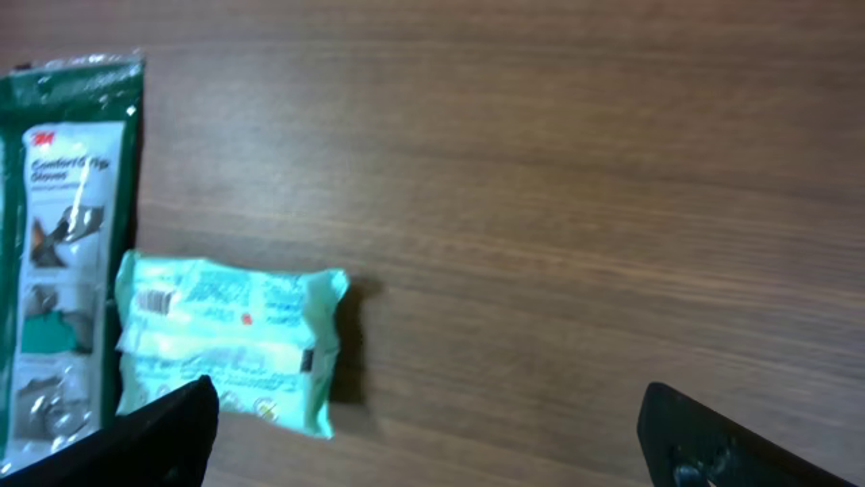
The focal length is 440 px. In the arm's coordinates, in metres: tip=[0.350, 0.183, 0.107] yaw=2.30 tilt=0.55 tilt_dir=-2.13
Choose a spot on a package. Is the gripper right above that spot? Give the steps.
Package: pixel (223, 322)
Where the gripper would land: (470, 339)
Offset right in the image ≈ -0.117 m
Offset up in the image ≈ 0.008 m
Image right, in the arm's axes = (cos(yaw), sin(yaw)) = (cos(2.30), sin(2.30)) = (-0.666, 0.746)
Image up, in the arm's axes = (-sin(yaw), cos(yaw)) = (-0.746, -0.666)
Move = offset right × image right + offset up × image up = -0.117 × (-0.666, 0.746) + 0.008 × (-0.746, -0.666) = (0.072, -0.093) m
Goal = tip + move = (0.350, 0.183) + (0.072, -0.093) = (0.422, 0.090) m
Length of the move = √(0.072² + (-0.093)²) = 0.118 m
Lined up (within 0.02 m)? 0.118 ≥ 0.02, so no
